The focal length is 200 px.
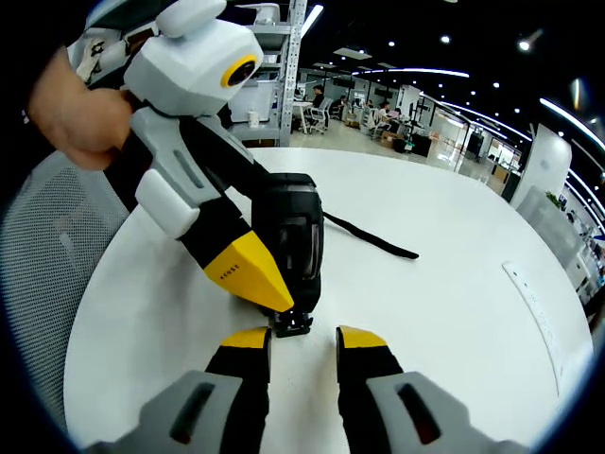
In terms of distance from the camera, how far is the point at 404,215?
10.93 inches

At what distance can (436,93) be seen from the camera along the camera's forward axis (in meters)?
3.90

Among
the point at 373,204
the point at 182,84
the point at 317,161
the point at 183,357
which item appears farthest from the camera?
the point at 317,161

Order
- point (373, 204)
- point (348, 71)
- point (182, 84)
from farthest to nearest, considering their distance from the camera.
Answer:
1. point (348, 71)
2. point (373, 204)
3. point (182, 84)

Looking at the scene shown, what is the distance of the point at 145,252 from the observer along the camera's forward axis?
0.17m

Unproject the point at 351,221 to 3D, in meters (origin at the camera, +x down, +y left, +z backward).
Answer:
(-0.014, -0.056, -0.246)

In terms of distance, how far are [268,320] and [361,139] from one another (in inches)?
183.72

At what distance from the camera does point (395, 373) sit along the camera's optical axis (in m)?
0.06

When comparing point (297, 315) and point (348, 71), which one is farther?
point (348, 71)

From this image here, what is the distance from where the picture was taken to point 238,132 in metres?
0.79

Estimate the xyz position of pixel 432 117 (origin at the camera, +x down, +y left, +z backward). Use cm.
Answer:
(-327.5, -357.9, -412.6)

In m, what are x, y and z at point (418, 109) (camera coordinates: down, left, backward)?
(-3.501, -3.164, -4.186)

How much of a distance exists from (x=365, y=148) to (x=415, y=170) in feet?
11.30

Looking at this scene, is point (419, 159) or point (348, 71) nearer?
point (419, 159)

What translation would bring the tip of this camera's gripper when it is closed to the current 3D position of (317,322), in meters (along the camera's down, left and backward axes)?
(0.005, -0.004, -0.015)

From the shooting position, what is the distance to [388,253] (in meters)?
0.21

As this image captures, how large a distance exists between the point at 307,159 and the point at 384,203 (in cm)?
20.6

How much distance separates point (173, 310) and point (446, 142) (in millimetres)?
5991

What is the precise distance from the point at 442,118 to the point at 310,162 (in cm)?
607.0

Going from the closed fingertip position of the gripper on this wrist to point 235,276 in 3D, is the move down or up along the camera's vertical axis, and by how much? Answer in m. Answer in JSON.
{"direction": "up", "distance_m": 0.042}

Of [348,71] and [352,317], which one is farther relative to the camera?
[348,71]

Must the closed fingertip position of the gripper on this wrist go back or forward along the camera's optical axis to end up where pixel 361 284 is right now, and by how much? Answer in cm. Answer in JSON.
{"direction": "forward", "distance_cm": 4.7}

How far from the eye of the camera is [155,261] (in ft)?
0.53

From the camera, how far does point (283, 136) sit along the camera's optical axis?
33.51 inches

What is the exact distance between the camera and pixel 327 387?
4.00 inches

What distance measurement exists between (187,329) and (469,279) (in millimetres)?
301

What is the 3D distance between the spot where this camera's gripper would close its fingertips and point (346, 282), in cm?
6.0
